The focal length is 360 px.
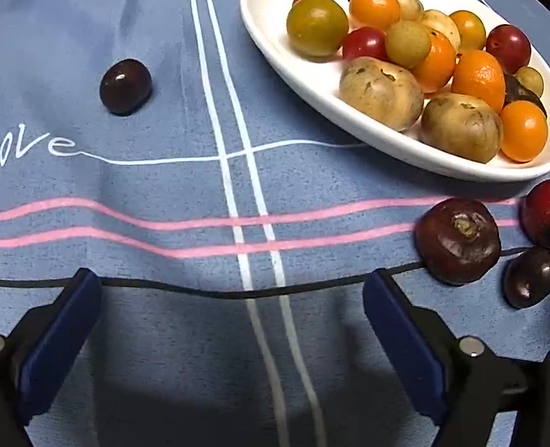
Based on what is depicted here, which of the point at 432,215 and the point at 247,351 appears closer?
the point at 247,351

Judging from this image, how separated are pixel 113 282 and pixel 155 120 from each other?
0.310 ft

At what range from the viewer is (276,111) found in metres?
0.188

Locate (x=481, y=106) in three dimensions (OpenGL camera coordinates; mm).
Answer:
(108, 55, -157)

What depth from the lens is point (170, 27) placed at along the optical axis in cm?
21.7

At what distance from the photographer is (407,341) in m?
0.088

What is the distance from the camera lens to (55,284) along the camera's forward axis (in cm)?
12.5

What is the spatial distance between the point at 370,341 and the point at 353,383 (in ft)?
0.061

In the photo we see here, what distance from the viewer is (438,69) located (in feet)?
0.606

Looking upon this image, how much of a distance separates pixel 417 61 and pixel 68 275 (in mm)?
198

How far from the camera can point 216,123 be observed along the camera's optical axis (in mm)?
179

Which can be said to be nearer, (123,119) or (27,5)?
(123,119)

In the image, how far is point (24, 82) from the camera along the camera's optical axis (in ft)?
0.579

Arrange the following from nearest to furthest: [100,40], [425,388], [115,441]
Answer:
1. [425,388]
2. [115,441]
3. [100,40]

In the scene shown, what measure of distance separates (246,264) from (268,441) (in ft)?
0.237

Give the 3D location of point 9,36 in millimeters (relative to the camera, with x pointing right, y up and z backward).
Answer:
(-211, 144, -202)

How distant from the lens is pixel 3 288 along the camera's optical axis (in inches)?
4.86
